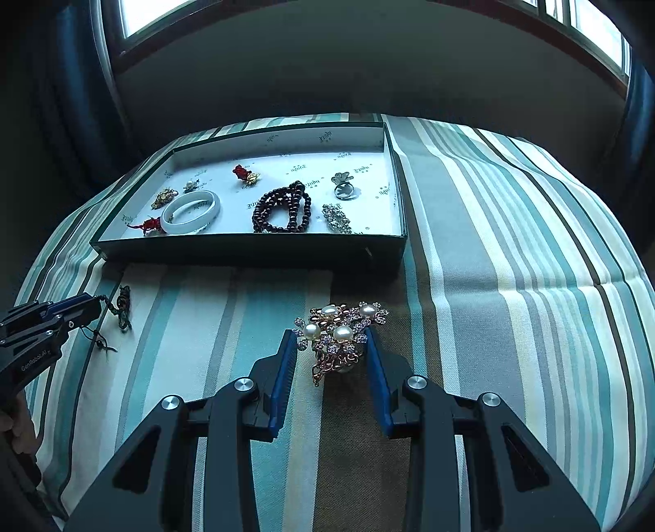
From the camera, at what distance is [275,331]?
0.500 ft

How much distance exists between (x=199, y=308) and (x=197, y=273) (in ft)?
0.114

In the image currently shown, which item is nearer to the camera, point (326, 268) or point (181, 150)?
point (326, 268)

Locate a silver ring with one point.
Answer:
(344, 190)

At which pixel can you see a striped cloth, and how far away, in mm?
[512,287], 154 mm

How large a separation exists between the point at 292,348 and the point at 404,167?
0.812 ft

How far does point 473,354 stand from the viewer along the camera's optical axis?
129mm

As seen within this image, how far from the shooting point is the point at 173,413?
56 mm

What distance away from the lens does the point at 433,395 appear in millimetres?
68

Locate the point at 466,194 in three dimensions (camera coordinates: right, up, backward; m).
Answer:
(0.143, 0.083, -0.227)

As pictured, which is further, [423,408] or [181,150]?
[181,150]

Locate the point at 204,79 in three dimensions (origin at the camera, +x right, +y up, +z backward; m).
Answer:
(-0.375, 0.575, -0.502)

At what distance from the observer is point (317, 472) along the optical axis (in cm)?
9.9

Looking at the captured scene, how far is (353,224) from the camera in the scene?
205 mm

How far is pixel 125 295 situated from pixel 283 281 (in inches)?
6.15

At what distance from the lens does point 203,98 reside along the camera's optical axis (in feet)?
1.776

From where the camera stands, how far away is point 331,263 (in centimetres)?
17.1

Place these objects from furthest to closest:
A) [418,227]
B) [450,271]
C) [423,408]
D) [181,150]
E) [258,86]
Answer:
[258,86], [181,150], [418,227], [450,271], [423,408]

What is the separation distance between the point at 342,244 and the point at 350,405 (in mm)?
95
